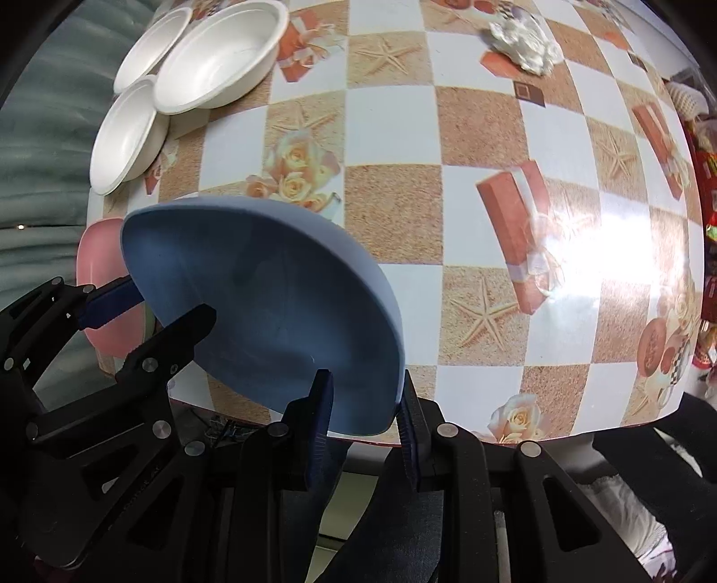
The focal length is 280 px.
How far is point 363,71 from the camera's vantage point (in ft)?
0.604

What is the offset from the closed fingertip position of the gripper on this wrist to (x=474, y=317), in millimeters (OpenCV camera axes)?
(90, -26, 82)

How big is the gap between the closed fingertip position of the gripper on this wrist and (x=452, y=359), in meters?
0.120

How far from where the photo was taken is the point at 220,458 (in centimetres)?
6.6

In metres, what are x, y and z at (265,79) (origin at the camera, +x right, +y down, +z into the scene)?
(-0.098, -0.229, 0.201)

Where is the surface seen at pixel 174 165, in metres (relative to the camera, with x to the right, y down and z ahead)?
(-0.218, -0.162, 0.240)

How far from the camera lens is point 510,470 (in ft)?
0.198

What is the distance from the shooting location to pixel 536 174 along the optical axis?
0.174 meters

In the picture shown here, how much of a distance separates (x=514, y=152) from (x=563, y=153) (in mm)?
49

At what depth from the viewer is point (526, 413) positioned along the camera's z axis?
21.2 cm

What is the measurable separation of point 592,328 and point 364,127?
26.6 centimetres

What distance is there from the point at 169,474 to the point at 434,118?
0.260 metres

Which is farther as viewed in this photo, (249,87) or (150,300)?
(249,87)

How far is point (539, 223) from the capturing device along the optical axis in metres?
0.182

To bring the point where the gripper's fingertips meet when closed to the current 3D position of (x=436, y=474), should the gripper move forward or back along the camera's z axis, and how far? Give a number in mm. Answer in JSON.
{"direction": "back", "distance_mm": 67}

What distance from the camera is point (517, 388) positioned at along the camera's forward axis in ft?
0.695

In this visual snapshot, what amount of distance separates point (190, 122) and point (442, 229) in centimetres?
30.7

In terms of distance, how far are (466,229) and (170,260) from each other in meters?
0.199

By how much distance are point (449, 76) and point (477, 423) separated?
1.025 ft

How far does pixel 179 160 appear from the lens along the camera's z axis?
0.238 m

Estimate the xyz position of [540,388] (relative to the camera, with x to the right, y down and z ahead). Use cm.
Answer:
(16.3, 7.6, 20.7)

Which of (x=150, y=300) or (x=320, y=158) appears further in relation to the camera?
(x=320, y=158)

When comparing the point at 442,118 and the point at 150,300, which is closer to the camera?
the point at 150,300

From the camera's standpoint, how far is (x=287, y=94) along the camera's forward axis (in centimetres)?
20.1

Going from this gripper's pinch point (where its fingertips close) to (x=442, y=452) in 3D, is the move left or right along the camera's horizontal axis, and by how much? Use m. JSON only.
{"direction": "right", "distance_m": 0.022}
